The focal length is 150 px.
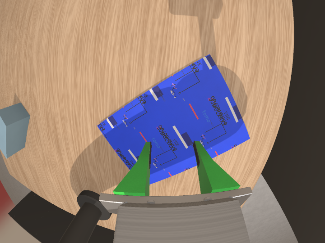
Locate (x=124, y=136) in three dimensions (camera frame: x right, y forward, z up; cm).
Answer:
(-5.5, 21.2, -2.1)

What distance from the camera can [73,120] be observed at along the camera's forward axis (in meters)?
0.23

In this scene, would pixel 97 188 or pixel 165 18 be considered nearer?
pixel 165 18

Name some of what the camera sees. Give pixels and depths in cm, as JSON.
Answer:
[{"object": "book", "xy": [178, 121], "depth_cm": 19.4}, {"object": "block", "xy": [13, 129], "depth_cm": 20.5}]

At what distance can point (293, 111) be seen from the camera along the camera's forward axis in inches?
18.42

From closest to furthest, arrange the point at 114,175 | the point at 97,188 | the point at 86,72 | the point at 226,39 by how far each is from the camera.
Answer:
1. the point at 226,39
2. the point at 86,72
3. the point at 114,175
4. the point at 97,188

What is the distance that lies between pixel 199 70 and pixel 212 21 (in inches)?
2.83

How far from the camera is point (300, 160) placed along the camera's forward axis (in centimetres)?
38.6

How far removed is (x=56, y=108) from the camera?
0.23 metres

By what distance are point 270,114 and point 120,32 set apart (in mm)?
245

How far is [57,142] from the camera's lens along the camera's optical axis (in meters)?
0.25

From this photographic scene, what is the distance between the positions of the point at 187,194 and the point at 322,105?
54.2cm

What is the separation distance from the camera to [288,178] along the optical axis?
0.43 m

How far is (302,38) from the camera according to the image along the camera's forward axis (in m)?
0.36

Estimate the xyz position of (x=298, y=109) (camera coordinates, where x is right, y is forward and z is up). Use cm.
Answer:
(56.2, 43.8, 5.0)

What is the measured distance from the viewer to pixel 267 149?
19.8 centimetres

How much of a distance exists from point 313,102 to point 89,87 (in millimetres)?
683

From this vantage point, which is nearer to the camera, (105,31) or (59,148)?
(105,31)
